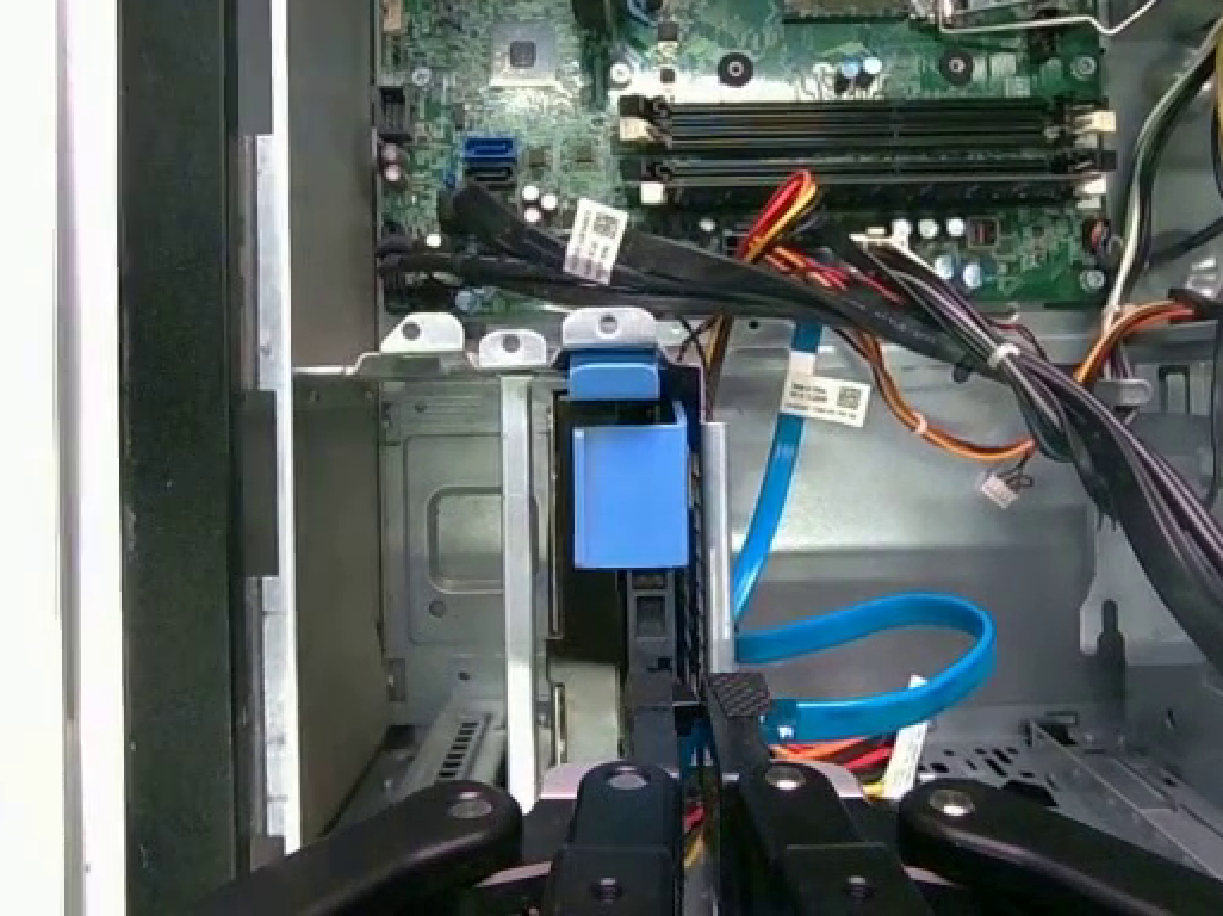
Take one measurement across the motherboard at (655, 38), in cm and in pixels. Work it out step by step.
Real size ≈ 24.3 cm
Edges: (377, 38), (1100, 38)
Apparent size = 1100 − 377 = 723 px
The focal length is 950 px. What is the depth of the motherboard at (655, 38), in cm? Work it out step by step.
Distance from the camera = focal length × real size ÷ apparent size = 950 × 24.3 ÷ 723 = 31.9 cm
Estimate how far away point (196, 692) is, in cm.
15.4
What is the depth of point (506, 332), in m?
0.17
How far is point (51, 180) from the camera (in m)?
0.33
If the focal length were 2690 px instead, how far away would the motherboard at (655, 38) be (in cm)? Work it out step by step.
Distance from the camera = focal length × real size ÷ apparent size = 2690 × 24.3 ÷ 723 = 90.4 cm
